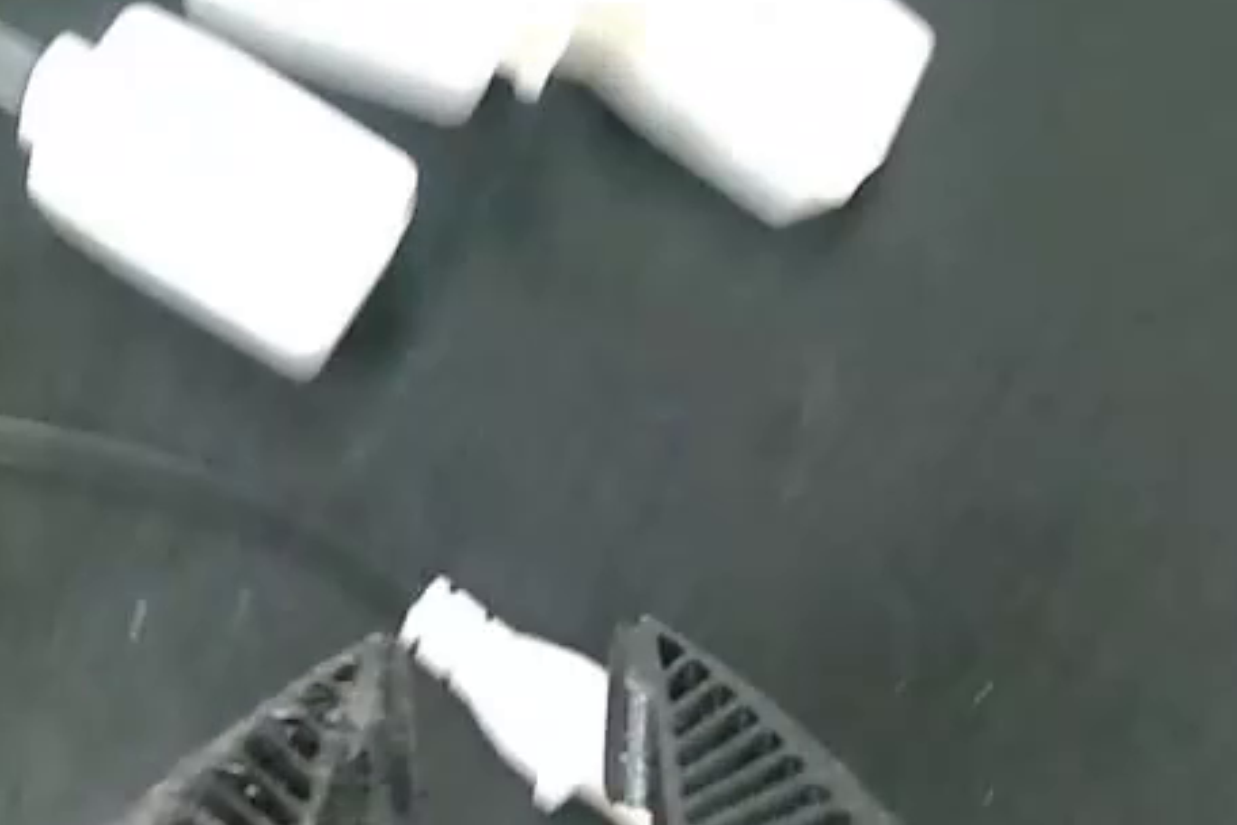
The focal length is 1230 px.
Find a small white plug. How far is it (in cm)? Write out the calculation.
Location: (519, 701)
Opposite edges: (493, 746), (593, 663)
Span in pixels = sqrt((593 - 493)^2 + (746 - 663)^2) = 130 px
Physical span: about 2.1 cm
Depth = focal length * physical span / span in pixels = 1230 * 2.1 / 130 = 19.9 cm
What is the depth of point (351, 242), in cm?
17.6
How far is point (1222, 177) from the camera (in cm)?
23.7
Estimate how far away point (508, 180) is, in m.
0.20
